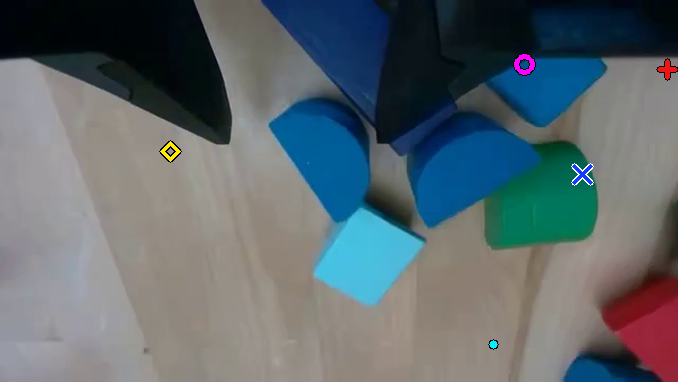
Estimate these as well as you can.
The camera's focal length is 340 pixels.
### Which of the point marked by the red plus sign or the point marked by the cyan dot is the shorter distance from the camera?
point marked by the red plus sign

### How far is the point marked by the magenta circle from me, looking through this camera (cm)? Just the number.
10.3

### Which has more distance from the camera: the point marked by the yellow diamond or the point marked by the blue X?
point marked by the yellow diamond

